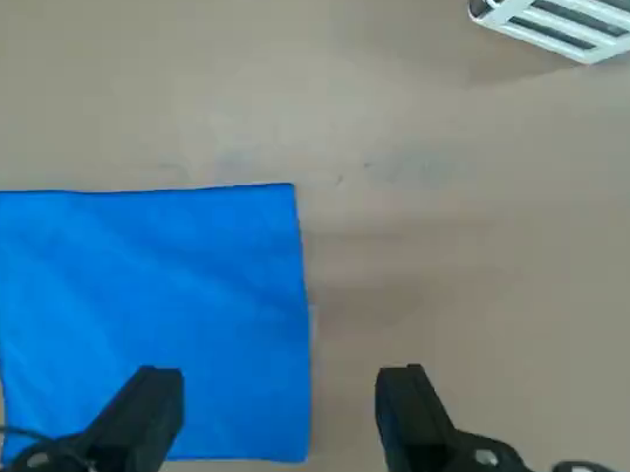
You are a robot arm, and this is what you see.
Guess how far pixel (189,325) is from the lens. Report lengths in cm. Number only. 55.1
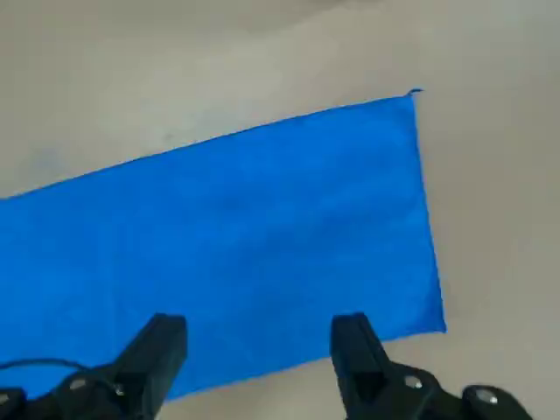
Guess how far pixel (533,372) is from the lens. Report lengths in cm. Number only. 54.2
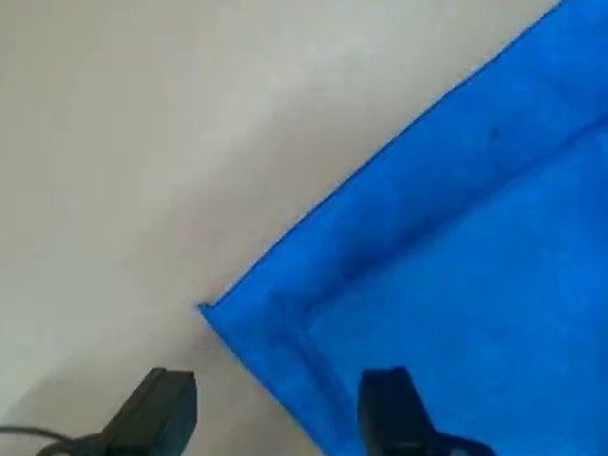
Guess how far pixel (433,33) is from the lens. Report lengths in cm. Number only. 19.4
